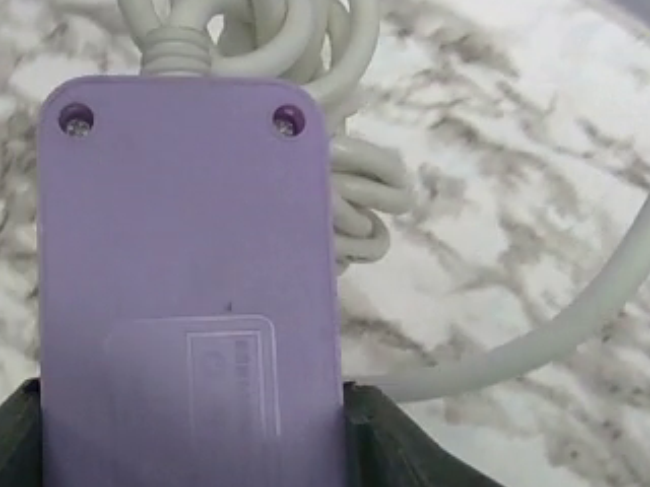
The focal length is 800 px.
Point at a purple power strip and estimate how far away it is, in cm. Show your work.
Position in the image: (191, 396)
Edges: (45, 436), (340, 426)
Size in the image = √((340 - 45)² + (436 - 426)²) = 295 px
Real size ≈ 4.6 cm
Distance = focal length × real size / size in the image = 800 × 4.6 / 295 = 12.5 cm
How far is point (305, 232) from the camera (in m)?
0.132
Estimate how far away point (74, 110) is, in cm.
13.1
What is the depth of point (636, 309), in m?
0.370
